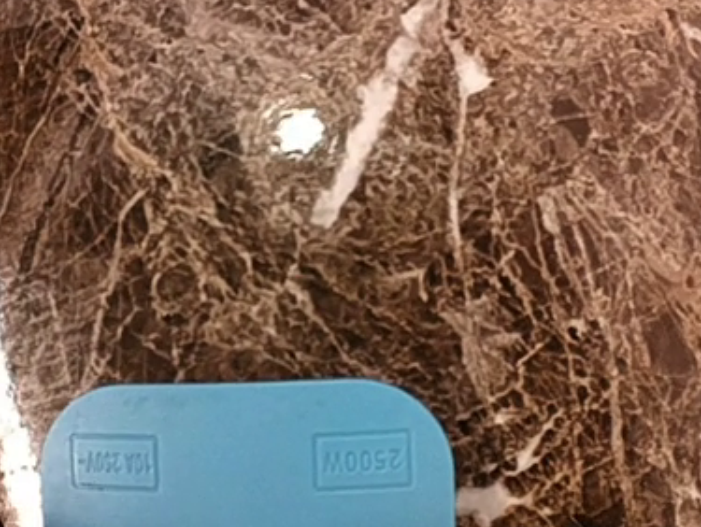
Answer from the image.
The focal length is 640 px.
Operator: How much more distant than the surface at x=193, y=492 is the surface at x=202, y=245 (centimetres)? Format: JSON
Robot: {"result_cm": 2.3}
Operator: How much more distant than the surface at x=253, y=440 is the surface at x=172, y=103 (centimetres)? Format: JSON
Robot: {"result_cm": 2.6}
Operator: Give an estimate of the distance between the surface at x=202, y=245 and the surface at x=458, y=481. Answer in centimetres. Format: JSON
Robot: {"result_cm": 6.2}
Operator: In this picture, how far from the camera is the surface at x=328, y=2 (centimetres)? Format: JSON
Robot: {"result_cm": 12.1}
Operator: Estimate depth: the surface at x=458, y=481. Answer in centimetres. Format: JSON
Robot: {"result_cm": 10.6}
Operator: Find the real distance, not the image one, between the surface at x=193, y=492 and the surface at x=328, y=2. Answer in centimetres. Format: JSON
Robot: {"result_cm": 9.4}
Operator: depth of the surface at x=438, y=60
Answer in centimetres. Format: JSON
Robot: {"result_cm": 11.9}
